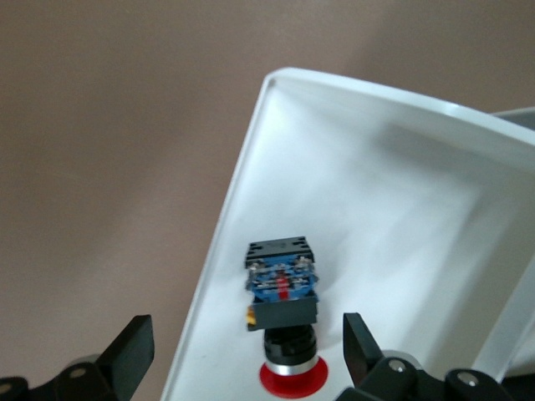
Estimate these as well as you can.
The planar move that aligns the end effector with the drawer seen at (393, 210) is 9.5cm to the right and 4.7cm up.
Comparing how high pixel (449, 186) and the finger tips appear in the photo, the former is higher.
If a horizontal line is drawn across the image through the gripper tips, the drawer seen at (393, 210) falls above it.
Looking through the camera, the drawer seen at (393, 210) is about 21.9cm away.
